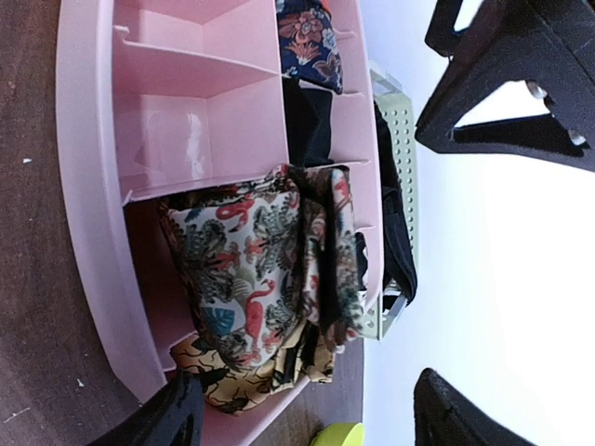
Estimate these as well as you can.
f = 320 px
For the next grasp on the green bowl at x=339, y=434, shift left or shift right?

Right

For the next grasp on the pink tray at x=170, y=93, shift left or shift right?

Left

In the left-right direction, how far is the fabric at x=309, y=46 from the fingers (m)?

Right by 0.002 meters

If the gripper moves 0.2 meters in the direction it points, is it still short of the green bowl at x=339, y=434, or not? Yes or no?

No

I need the approach-axis distance from the fingertips to the pink tray at x=170, y=93. In m, please.

0.128 meters

How far forward must the end effector still travel before its fingertips come level with the fabric at x=309, y=46 (m)?

0.151 meters

